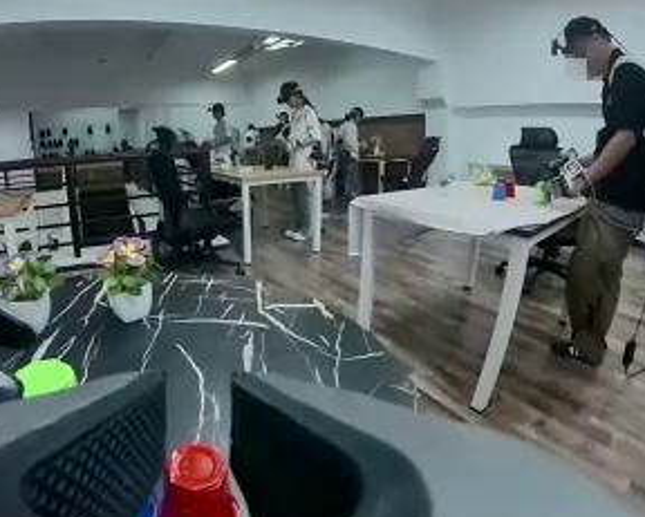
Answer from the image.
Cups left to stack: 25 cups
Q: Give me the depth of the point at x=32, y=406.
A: Roughly 0.06 meters.
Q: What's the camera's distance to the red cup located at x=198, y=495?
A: Roughly 0.22 meters.
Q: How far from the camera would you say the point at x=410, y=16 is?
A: Roughly 3.95 meters.
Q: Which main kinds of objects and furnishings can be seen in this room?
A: Tables, office chairs, potted flowers, plastic cups, a railing
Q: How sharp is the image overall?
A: The image is rather soft and low in resolution, with little fine detail in the background.
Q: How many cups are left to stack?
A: 25 cups
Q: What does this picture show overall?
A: A gripper's view over a dark marble-patterned surface with cups and potted flowers, in a room where several people wearing headgear stand at tables.
